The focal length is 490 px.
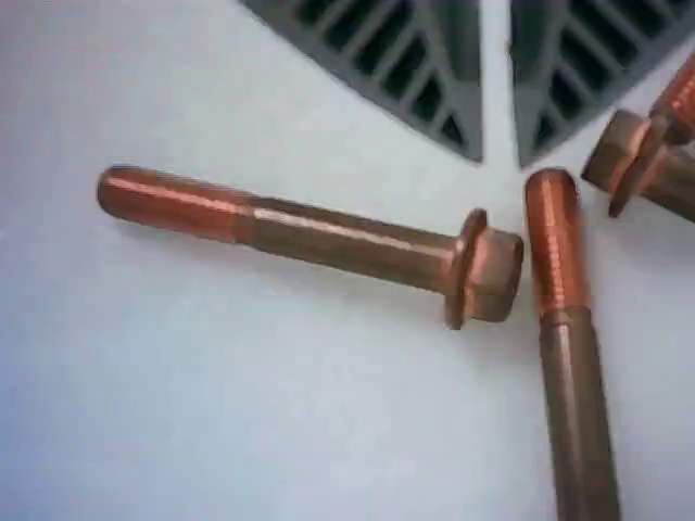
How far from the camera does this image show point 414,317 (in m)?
0.198

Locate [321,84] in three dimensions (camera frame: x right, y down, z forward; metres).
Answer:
(-0.005, -0.056, 0.164)

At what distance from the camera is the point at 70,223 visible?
0.181m

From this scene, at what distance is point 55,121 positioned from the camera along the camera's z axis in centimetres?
16.8

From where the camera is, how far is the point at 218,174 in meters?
0.176

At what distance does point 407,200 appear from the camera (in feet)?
0.586

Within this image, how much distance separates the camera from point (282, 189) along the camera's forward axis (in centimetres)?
17.8

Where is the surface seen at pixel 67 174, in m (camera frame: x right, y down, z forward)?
(-0.094, -0.028, 0.175)

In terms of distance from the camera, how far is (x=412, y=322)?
199 millimetres

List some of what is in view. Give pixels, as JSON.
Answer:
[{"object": "bolts", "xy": [315, 233]}]

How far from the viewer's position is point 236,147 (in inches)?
6.77
